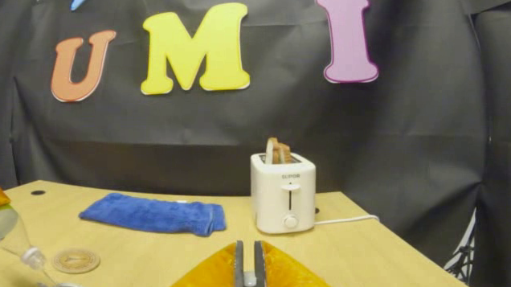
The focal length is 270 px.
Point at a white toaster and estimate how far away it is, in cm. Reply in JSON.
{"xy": [283, 183], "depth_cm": 50.8}
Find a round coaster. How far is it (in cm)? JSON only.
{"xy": [75, 260], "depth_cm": 37.0}
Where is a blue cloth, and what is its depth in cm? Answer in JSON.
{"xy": [150, 215], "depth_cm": 60.7}
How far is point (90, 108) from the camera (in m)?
0.855
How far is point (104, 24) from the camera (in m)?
0.816
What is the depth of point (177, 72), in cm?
78.9
